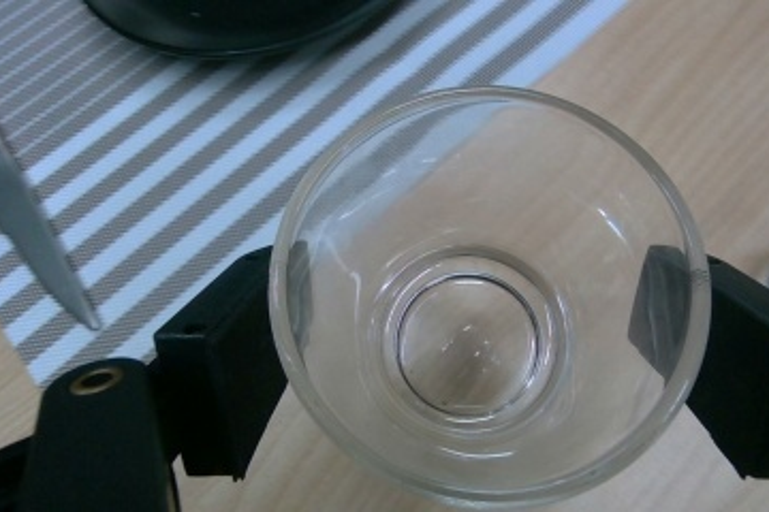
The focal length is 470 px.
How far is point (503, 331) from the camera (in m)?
0.16
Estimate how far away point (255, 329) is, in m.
0.08
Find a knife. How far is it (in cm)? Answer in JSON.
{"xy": [26, 218], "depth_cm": 22.4}
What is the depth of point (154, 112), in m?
0.24
